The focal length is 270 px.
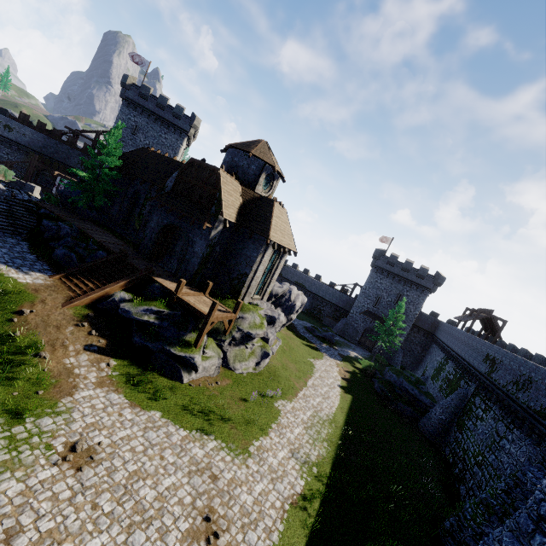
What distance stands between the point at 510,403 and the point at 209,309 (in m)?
19.9

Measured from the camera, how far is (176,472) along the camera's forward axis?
10.8 metres

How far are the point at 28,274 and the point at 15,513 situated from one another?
1293 centimetres

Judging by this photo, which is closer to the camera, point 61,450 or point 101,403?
point 61,450

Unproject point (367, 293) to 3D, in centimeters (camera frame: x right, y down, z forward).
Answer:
(1700, 361, 4922)

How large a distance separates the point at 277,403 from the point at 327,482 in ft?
18.4

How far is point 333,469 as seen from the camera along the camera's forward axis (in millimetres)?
15094

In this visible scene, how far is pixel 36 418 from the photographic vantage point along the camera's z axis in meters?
10.3

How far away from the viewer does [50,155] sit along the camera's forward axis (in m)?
41.0

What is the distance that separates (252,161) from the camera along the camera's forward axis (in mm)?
23750

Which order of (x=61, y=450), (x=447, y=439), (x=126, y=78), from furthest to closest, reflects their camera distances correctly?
1. (x=126, y=78)
2. (x=447, y=439)
3. (x=61, y=450)

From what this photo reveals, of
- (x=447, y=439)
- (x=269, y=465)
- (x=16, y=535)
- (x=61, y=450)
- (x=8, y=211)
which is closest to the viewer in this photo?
(x=16, y=535)

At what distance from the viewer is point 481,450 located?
1850cm

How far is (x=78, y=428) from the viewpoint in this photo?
1067 centimetres

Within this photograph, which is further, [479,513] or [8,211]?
[8,211]

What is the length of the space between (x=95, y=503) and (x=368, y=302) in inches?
1827

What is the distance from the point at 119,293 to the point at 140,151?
2025 centimetres

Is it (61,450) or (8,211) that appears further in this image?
(8,211)

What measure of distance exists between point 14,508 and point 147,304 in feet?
33.0

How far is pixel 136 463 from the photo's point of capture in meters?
10.4

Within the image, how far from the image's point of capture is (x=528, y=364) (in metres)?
17.4

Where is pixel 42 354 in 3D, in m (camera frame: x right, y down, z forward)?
(-10.72, 3.78, 12.68)

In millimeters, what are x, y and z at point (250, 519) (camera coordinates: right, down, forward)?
(-859, 9354, 10375)
